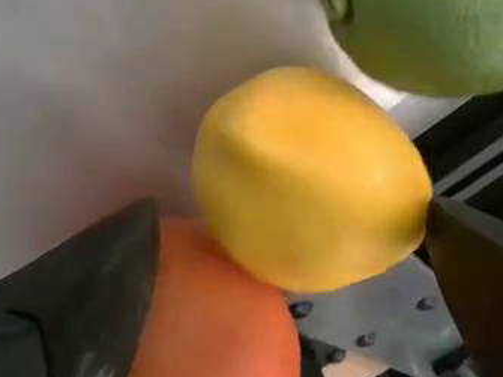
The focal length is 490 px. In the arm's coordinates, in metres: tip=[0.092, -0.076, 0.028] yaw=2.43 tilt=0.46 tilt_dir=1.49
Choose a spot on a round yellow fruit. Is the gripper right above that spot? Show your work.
Round yellow fruit: pixel (310, 177)
Spot straight below the gripper: (292, 220)
Offset right in the picture ≈ 0.001 m
Offset up in the picture ≈ 0.018 m
Picture right, in the arm's axes = (cos(yaw), sin(yaw)) = (cos(2.43), sin(2.43)) = (-0.757, 0.653)
Picture up, in the arm's axes = (-sin(yaw), cos(yaw)) = (-0.653, -0.757)
Move = offset right × picture right + offset up × picture up = 0.001 × (-0.757, 0.653) + 0.018 × (-0.653, -0.757) = (-0.013, -0.013) m
Goal = tip + move = (0.092, -0.076) + (-0.013, -0.013) = (0.079, -0.089) m
Length of the move = √((-0.013)² + (-0.013)²) = 0.018 m
Lined up (within 0.02 m)? 0.018 < 0.02, so yes
